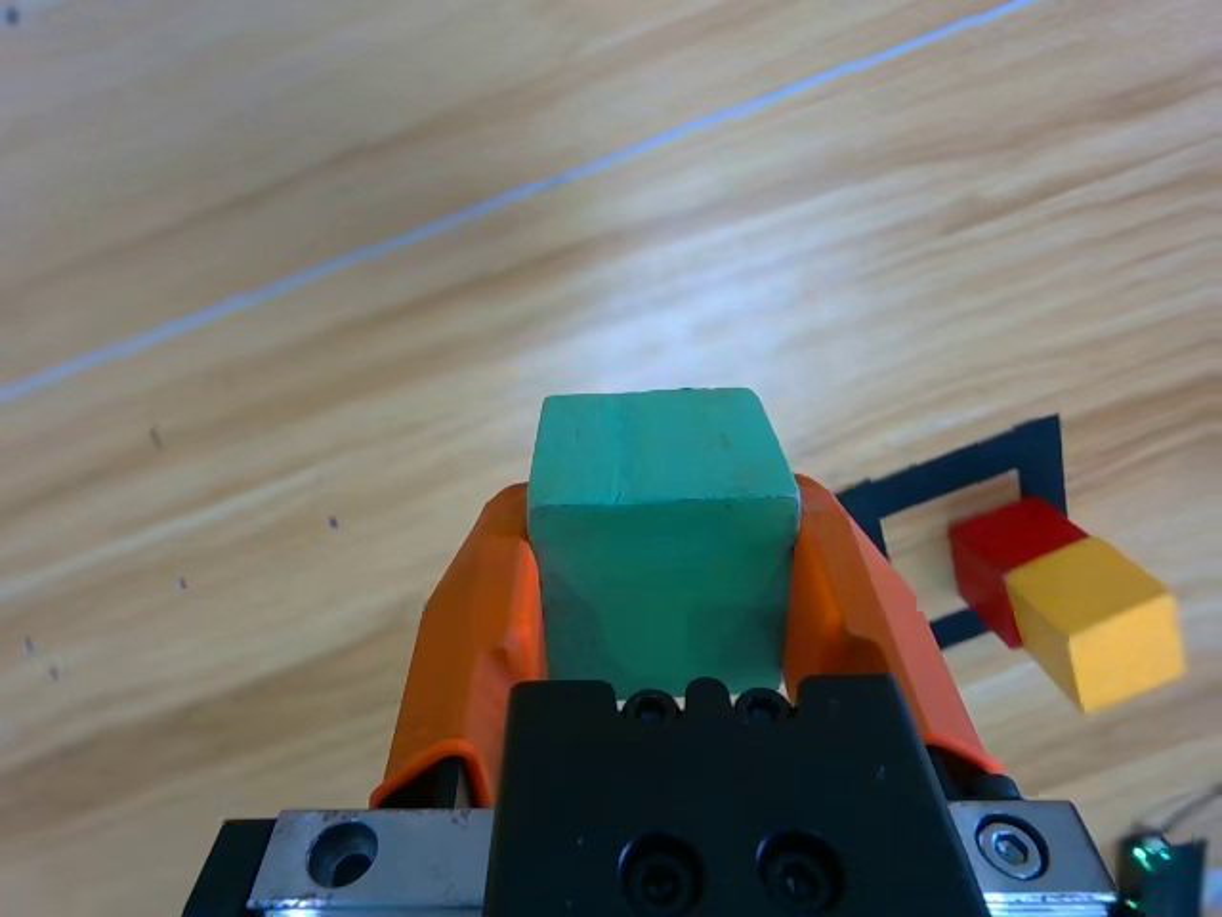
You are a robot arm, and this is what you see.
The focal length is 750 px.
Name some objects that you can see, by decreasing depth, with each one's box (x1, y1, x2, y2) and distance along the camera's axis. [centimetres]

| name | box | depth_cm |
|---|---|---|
| red cube | [949, 499, 1086, 648] | 30.9 |
| yellow cube | [1004, 537, 1186, 713] | 25.3 |

